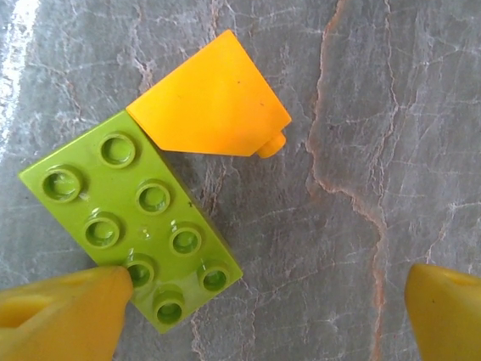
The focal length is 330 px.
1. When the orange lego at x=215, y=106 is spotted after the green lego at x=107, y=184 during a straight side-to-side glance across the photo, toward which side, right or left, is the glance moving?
Right
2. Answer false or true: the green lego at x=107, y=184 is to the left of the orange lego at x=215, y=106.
True
